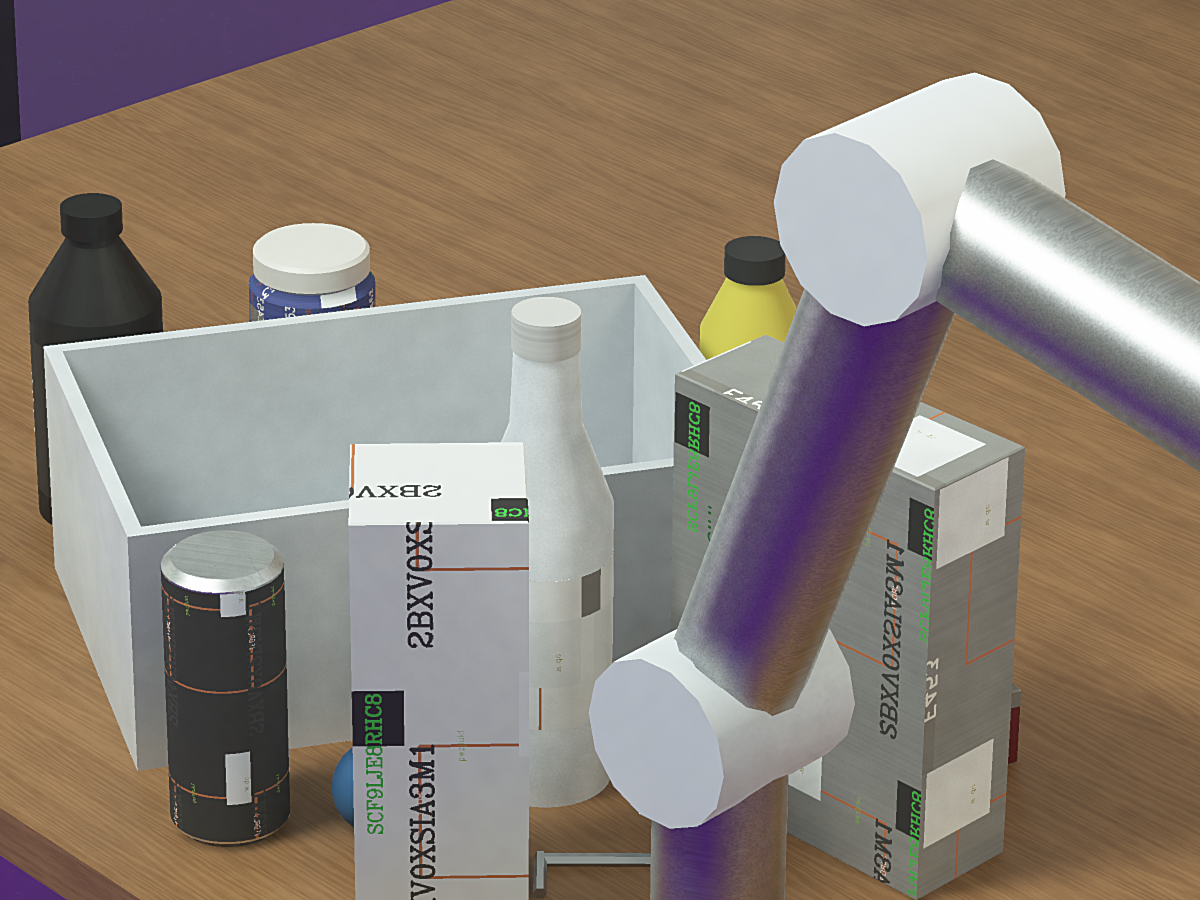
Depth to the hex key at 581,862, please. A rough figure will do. The depth is 2.1 m.
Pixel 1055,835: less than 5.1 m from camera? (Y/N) Y
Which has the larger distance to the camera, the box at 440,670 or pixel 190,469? I'd go with pixel 190,469.
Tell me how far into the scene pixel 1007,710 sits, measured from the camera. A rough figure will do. It's about 2.0 m away.
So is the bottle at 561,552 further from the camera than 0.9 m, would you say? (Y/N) Y
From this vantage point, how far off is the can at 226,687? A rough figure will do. The depth is 2.0 m.
